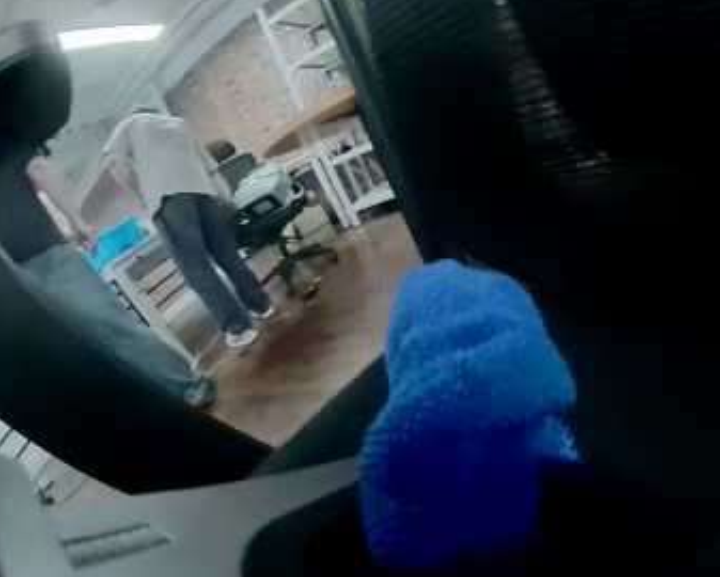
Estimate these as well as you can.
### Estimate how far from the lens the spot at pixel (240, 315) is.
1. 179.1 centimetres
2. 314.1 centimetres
1.

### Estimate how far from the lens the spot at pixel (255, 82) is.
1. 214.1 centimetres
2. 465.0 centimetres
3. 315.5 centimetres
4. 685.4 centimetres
3.

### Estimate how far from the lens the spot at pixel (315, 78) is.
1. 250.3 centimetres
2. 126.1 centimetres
1.

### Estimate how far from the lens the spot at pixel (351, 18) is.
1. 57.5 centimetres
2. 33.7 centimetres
2.

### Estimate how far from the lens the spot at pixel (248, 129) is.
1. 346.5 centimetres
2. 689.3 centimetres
1.

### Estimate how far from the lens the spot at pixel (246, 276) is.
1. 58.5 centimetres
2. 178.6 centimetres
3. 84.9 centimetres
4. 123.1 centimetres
2.

